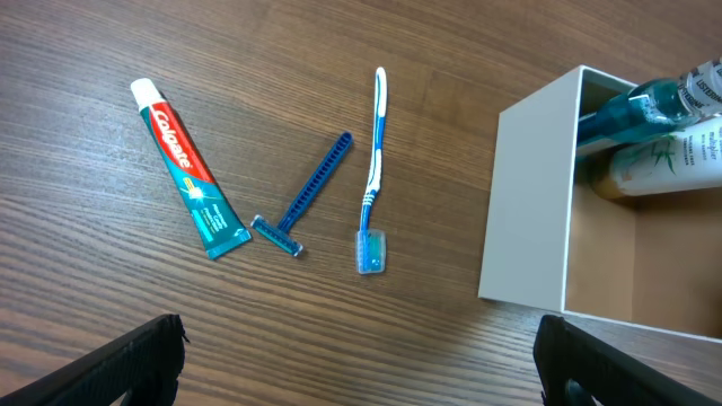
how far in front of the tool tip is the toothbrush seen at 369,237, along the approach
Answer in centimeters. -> 19.8cm
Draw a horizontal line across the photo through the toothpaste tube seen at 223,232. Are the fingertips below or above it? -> Below
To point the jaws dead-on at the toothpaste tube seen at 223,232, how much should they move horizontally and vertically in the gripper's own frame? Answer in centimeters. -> Left by 10.6cm / down by 7.2cm
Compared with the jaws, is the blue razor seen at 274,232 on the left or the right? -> Left
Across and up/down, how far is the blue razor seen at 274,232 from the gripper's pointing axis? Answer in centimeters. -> Left by 6.8cm / down by 7.6cm
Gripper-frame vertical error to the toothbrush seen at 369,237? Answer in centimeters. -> Down by 9.1cm
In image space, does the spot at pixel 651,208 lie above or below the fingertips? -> Above
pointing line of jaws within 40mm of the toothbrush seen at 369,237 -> Nope
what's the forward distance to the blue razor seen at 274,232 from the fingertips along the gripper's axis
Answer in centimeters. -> 18.0cm
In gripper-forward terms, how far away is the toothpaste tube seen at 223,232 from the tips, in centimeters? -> 17.3cm
